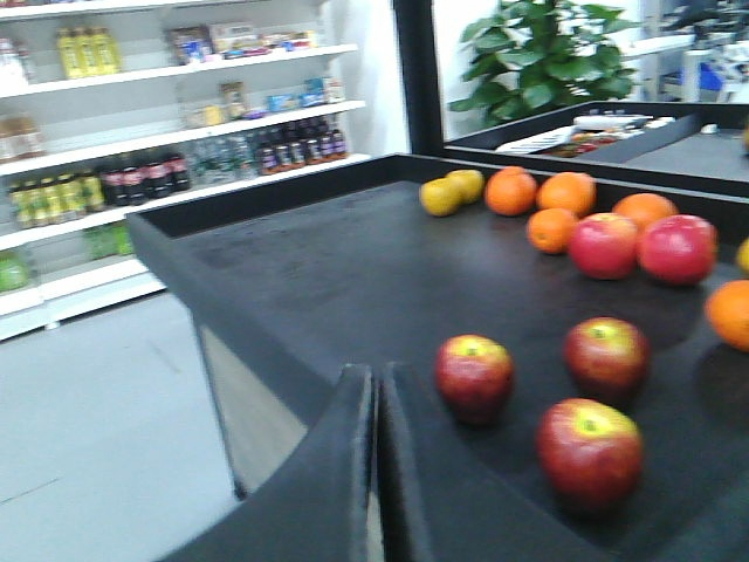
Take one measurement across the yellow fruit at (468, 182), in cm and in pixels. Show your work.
Actual size ~ 7.7 cm
Opposite edges: (460, 169), (479, 199)
Apparent size = sqrt((479 - 460)**2 + (199 - 169)**2) = 36 px
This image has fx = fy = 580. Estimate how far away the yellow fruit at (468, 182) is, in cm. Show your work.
Distance from the camera = focal length * actual size / apparent size = 580 * 7.7 / 36 = 124.1 cm
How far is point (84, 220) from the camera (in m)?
2.73
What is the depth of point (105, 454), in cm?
172.2
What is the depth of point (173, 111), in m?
3.12
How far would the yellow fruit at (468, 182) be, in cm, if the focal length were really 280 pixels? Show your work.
Distance from the camera = focal length * actual size / apparent size = 280 * 7.7 / 36 = 59.9 cm
